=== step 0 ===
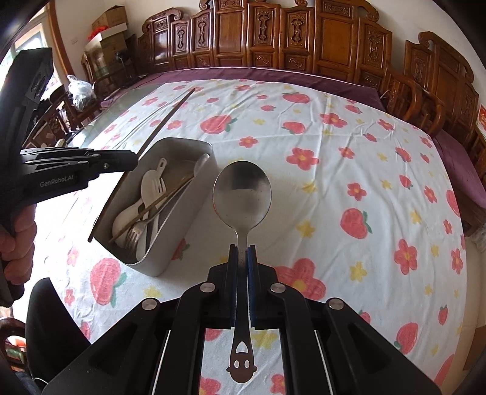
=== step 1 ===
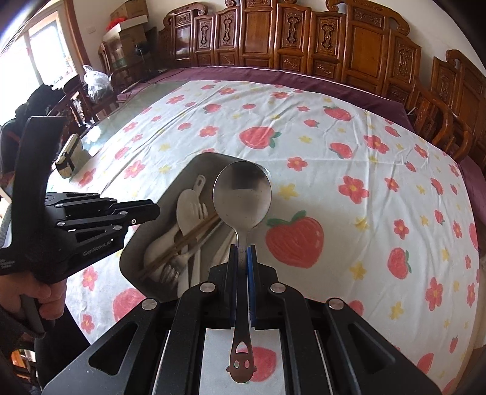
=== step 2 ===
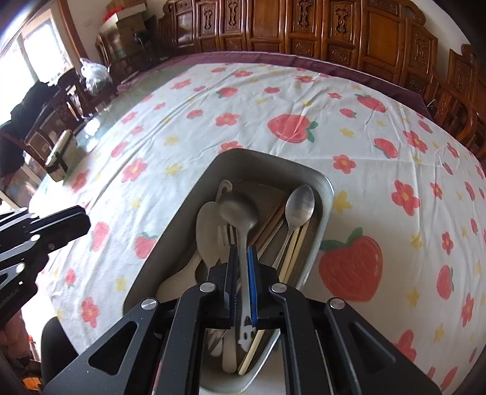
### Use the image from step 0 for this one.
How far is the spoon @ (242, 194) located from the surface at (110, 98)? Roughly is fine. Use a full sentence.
The actual distance between the spoon @ (242, 194) and the surface at (110, 98) is close to 167 centimetres.

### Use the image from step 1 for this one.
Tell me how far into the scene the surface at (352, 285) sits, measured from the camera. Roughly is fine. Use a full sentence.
The camera sees the surface at (352, 285) at a depth of 19 centimetres.

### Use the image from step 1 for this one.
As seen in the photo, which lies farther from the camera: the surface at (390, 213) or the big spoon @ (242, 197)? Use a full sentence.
Seen from the camera, of the surface at (390, 213) and the big spoon @ (242, 197) the further one is the surface at (390, 213).

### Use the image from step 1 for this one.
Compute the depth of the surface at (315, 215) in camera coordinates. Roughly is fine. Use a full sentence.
The surface at (315, 215) sits 26 centimetres from the camera.

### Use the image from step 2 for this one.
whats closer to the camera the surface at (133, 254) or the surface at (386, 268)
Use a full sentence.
Between the surface at (133, 254) and the surface at (386, 268), the lens is nearest to the surface at (386, 268).

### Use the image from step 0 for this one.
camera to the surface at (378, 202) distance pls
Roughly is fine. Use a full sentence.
The camera is separated from the surface at (378, 202) by 25 centimetres.

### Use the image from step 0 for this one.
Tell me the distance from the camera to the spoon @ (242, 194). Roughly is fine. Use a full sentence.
Seen from the camera, the spoon @ (242, 194) lies at a depth of 14 centimetres.

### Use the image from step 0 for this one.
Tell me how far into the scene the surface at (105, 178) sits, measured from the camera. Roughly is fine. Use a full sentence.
In camera coordinates, the surface at (105, 178) has a depth of 34 centimetres.

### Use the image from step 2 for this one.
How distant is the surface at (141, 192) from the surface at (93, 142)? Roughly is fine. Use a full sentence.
Taking depth into account, the surface at (93, 142) and the surface at (141, 192) are 34 centimetres apart.

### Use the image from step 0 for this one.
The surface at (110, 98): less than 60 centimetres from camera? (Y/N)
N.

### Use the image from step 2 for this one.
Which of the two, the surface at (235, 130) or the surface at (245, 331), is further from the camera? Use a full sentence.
Depth comparison of the surface at (235, 130) and the surface at (245, 331): the farther is the surface at (235, 130).

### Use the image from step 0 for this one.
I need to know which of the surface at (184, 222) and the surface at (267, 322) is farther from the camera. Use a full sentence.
Of the surface at (184, 222) and the surface at (267, 322), the more remote from the camera is the surface at (184, 222).

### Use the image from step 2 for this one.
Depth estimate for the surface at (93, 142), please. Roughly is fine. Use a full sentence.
Seen from the camera, the surface at (93, 142) lies at a depth of 38 centimetres.

